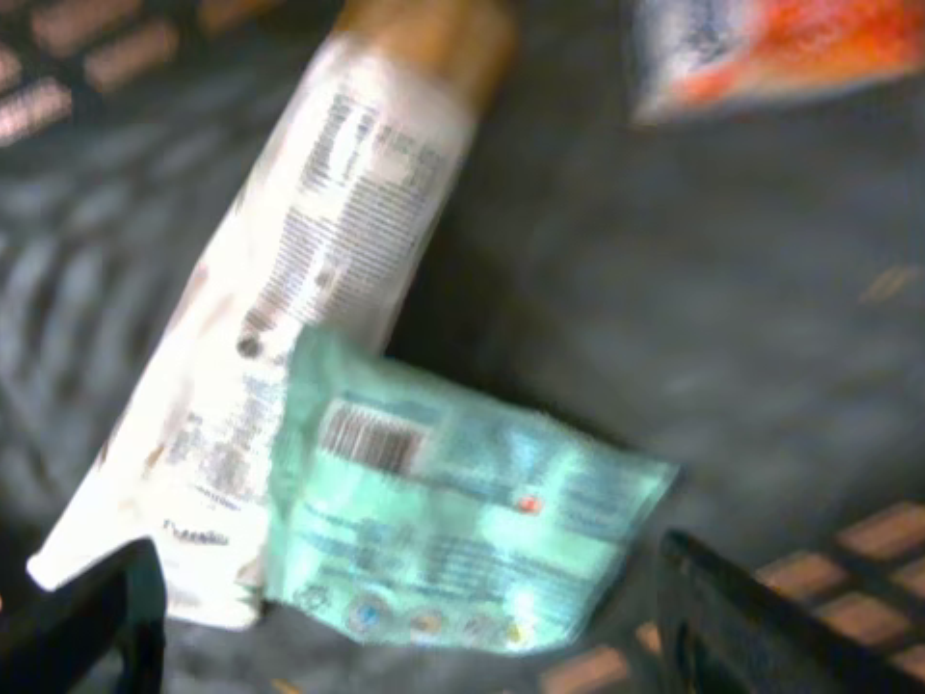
[request] Suppose a calibration error shifted a marker from the orange packet located at (733, 51) to the teal pouch. In which direction is the shift, left or right?
[reply] Left
[request] After trading the spots of the orange packet located at (733, 51) and the teal pouch, which way would the teal pouch have moved in the picture, left or right?
[reply] Right
[request] After a quarter turn clockwise of the image, which of the teal pouch or the orange packet located at (733, 51) lies closer to the left edge?
[reply] The teal pouch
